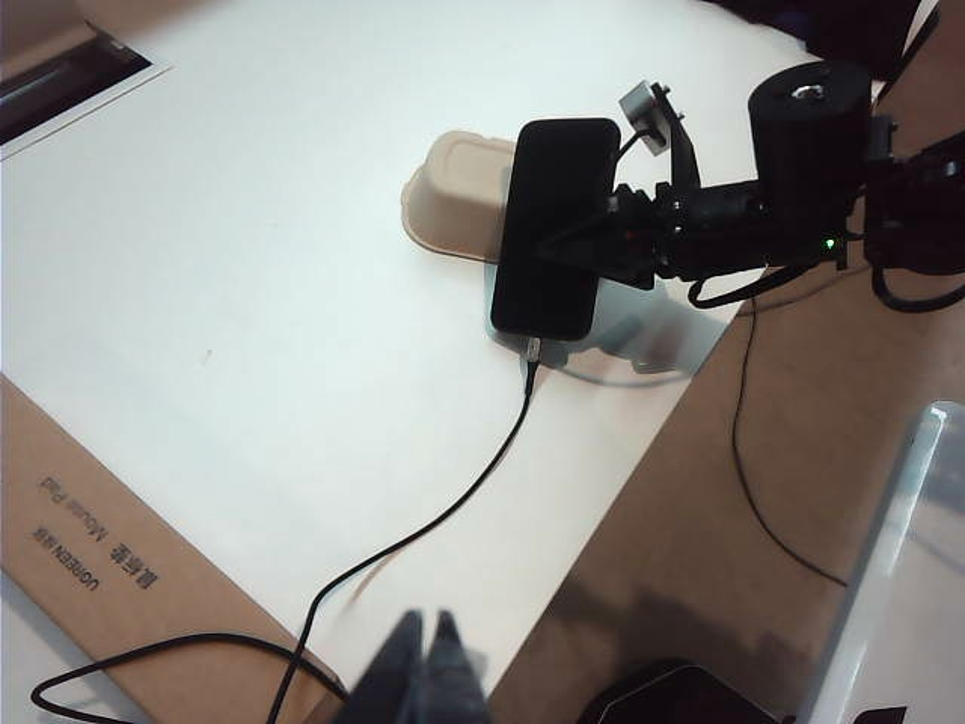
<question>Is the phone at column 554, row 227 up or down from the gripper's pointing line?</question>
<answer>You'd move down.</answer>
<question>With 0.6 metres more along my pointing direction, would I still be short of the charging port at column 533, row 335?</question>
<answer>No</answer>
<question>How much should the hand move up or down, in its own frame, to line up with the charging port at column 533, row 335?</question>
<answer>Shift 15.4 centimetres down.</answer>
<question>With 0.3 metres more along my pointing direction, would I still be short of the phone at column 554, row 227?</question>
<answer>Yes</answer>
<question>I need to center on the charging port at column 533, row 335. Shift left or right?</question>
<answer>From what I can see, right.</answer>
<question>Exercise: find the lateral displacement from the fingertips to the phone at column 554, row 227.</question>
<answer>Approximately 4.9 centimetres to the right.</answer>
